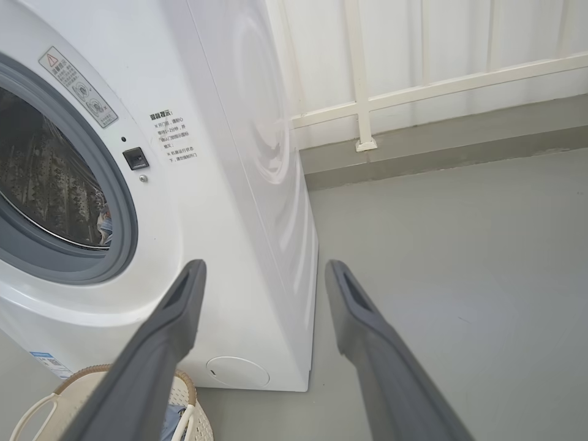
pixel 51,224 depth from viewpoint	466 mm
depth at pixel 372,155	988 mm
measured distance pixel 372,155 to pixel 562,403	729 mm
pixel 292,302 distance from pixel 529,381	350 mm
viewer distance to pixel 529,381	454 mm
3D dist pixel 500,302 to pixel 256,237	481 mm
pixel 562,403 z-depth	423 mm
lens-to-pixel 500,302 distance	566 mm
